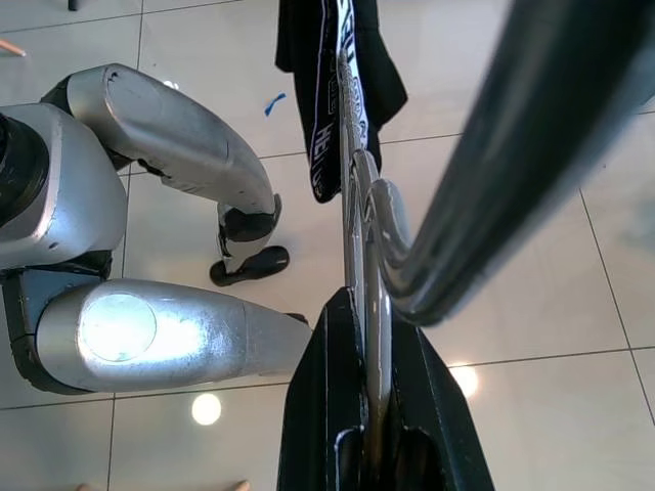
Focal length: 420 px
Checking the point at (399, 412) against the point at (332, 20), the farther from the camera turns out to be the point at (332, 20).
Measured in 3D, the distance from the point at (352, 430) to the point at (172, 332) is 298 millimeters.
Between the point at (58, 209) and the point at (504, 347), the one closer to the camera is the point at (58, 209).
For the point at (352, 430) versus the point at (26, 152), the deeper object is the point at (26, 152).
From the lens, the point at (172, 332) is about 330 millimeters away.
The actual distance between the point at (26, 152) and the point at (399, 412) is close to 332 millimeters.
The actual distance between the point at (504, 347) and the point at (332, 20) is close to 811 millimeters.
